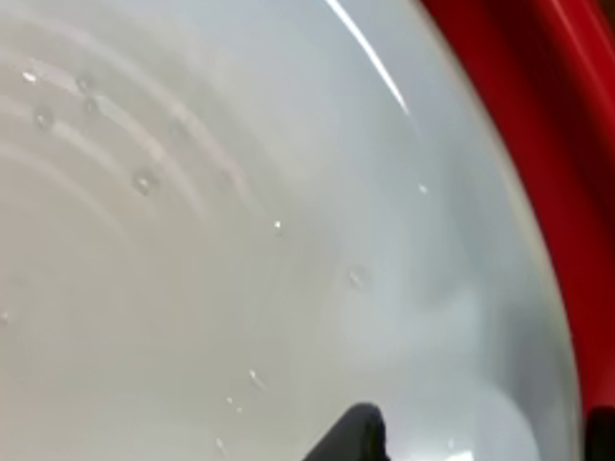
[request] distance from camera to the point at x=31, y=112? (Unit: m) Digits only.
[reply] 0.123
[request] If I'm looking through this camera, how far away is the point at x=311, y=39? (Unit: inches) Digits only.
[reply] 4.0
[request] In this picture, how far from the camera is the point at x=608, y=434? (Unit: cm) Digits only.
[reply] 8.1
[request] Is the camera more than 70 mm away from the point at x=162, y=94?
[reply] Yes
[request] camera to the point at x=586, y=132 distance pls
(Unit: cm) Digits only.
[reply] 9.2
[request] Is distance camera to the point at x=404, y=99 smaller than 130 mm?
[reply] Yes
